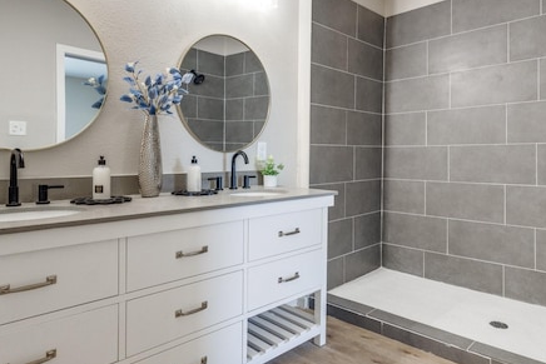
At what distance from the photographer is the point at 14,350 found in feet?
3.73

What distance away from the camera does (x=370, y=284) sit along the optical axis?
116 inches

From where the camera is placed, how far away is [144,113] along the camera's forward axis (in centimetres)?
189

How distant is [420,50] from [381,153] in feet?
2.89

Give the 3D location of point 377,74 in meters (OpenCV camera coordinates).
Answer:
(0.88, -0.91, 3.18)

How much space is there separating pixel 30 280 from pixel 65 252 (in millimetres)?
114

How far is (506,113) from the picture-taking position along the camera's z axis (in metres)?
2.62

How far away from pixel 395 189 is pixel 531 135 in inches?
41.4

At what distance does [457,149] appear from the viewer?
2.86 meters

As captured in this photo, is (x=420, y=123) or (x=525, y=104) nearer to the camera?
(x=525, y=104)

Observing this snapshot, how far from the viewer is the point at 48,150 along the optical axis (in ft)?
5.29

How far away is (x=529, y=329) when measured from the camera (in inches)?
87.3

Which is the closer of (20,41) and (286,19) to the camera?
(20,41)

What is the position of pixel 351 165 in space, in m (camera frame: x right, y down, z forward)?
(0.60, -0.13, 2.94)

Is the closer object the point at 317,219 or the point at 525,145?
the point at 317,219

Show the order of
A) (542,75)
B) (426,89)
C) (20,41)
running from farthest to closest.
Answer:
1. (426,89)
2. (542,75)
3. (20,41)

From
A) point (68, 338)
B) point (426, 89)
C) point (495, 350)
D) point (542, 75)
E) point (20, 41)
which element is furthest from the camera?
point (426, 89)

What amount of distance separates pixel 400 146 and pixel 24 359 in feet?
9.17

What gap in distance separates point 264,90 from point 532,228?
6.54ft

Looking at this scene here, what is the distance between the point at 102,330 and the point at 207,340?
444mm

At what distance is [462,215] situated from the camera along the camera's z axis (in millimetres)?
2865

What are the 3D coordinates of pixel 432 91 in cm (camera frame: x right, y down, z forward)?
(125, -71, 296)

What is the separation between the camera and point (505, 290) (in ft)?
8.83
